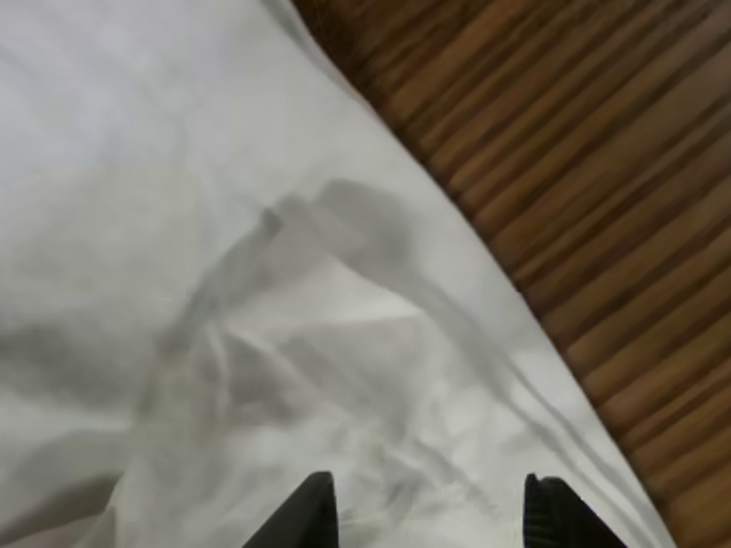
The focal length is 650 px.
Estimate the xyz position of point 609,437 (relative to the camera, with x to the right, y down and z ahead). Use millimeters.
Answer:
(53, 35, 134)

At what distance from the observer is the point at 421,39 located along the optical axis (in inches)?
4.26

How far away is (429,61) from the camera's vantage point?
4.31 inches

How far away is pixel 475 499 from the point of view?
5.65 inches

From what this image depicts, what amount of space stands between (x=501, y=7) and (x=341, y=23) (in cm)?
2.7

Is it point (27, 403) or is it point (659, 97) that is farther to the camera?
point (27, 403)

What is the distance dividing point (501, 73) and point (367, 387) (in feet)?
0.220

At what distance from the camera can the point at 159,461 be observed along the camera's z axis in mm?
145

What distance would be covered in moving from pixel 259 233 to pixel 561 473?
0.270 ft

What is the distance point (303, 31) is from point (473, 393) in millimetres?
77

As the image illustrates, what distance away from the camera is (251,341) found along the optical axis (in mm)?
133

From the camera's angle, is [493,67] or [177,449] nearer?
[493,67]

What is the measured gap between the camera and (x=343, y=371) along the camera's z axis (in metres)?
0.134

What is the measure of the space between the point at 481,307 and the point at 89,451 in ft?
0.294

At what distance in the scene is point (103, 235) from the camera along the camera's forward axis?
0.417 feet

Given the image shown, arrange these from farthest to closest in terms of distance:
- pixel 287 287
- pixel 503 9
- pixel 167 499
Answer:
pixel 167 499, pixel 287 287, pixel 503 9

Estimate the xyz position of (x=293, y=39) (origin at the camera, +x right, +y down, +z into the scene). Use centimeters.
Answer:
(-1.2, -3.9, 11.0)

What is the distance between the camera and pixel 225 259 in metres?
0.127

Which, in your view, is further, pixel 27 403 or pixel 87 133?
pixel 27 403

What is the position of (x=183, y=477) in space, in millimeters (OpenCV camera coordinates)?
(-39, 44, 146)

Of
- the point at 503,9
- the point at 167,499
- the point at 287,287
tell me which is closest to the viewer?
the point at 503,9

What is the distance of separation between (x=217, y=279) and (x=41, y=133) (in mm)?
39

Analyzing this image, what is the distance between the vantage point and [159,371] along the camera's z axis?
138mm
